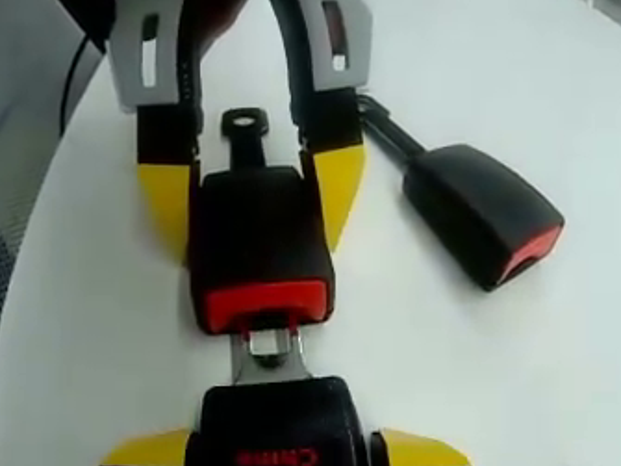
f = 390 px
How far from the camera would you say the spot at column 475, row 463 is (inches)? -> 4.7 inches.
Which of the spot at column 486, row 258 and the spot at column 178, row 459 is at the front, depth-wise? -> The spot at column 178, row 459.
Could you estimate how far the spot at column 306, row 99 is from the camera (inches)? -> 5.7 inches.
